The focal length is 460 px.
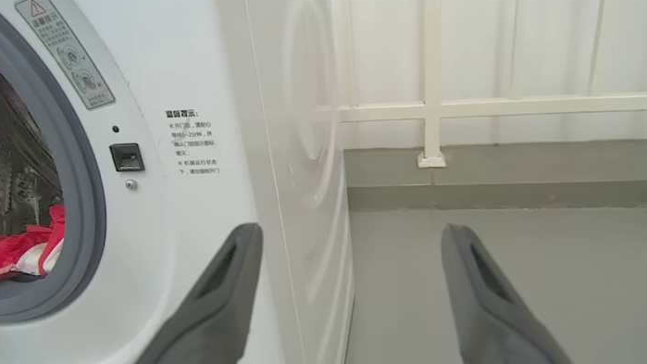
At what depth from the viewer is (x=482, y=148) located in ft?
3.936

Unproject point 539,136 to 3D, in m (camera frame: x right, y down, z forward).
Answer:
(0.573, -0.121, 1.183)

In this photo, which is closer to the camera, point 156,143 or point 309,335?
point 156,143

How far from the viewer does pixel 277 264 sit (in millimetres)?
358

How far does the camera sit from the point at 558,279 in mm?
808

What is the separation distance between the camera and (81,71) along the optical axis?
310 millimetres

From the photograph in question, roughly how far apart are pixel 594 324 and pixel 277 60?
0.662 meters

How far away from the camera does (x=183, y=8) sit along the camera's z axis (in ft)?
0.860

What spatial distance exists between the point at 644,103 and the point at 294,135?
0.966m

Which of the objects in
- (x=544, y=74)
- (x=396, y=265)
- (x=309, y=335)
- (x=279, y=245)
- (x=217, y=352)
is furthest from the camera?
(x=544, y=74)

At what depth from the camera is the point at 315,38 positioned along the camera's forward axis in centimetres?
50.4

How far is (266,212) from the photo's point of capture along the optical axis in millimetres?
336

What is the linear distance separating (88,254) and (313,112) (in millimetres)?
253

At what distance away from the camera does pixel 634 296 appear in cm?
74.5

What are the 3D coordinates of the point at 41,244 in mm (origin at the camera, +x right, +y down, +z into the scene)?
(-297, 66, 484)

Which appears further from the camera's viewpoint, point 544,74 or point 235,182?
point 544,74

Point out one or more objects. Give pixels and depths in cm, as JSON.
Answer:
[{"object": "white railing", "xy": [578, 105], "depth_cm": 101.3}, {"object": "low kerb", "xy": [624, 186], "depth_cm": 97.8}]

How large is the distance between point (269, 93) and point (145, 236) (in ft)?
0.494
